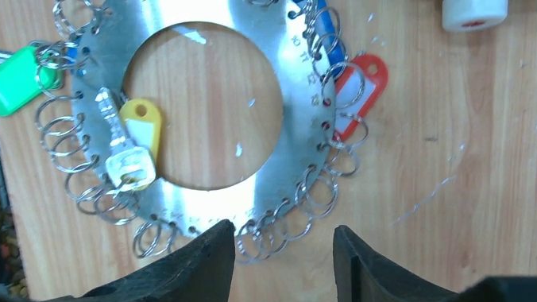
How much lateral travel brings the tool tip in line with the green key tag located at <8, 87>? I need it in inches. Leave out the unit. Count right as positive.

-5.9

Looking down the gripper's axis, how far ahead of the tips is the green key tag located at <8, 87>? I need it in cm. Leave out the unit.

7.5

